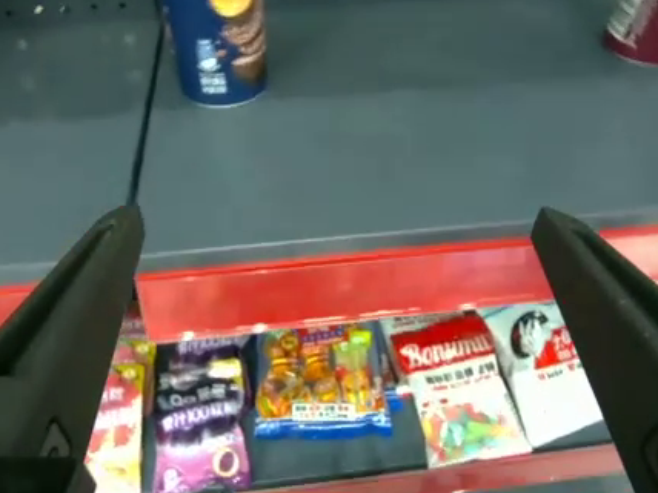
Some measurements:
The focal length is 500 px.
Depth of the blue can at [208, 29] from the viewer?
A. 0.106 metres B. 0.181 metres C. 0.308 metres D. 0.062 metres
C
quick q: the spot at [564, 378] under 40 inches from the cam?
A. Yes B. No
A
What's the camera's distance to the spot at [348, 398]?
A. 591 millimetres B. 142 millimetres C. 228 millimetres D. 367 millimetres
A
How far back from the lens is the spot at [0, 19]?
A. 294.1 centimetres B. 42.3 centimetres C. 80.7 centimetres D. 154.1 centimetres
B
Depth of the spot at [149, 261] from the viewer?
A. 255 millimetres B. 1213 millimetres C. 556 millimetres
A
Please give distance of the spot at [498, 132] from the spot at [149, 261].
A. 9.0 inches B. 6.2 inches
A
